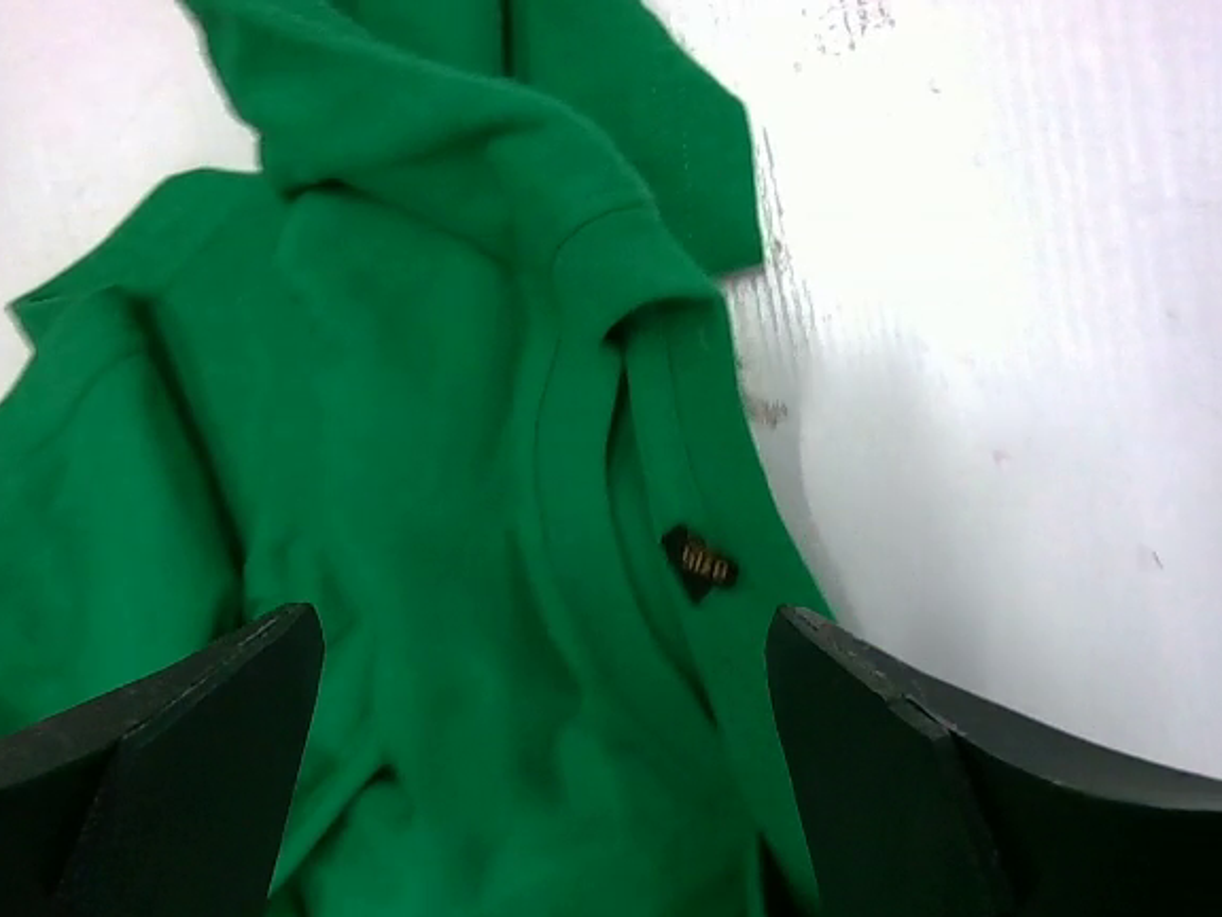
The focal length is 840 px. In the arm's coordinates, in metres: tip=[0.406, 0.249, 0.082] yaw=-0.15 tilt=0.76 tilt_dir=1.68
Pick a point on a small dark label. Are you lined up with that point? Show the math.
Small dark label: pixel (699, 559)
Going straight down, the gripper lands at: (602, 559)
Error right in the picture ≈ 0.024 m
Error up in the picture ≈ 0.003 m
Picture right, in the arm's axes = (cos(yaw), sin(yaw)) = (cos(-0.15), sin(-0.15)) = (0.989, -0.149)
Picture up, in the arm's axes = (-sin(yaw), cos(yaw)) = (0.149, 0.989)
Move = error right × picture right + error up × picture up = 0.024 × (0.989, -0.149) + 0.003 × (0.149, 0.989) = (0.024, -0.001) m
Target = tip + move = (0.406, 0.249) + (0.024, -0.001) = (0.430, 0.248) m
Distance to move = √(0.024² + (-0.001)²) = 0.024 m
Lined up (within 0.02 m)? 0.024 ≥ 0.02, so no
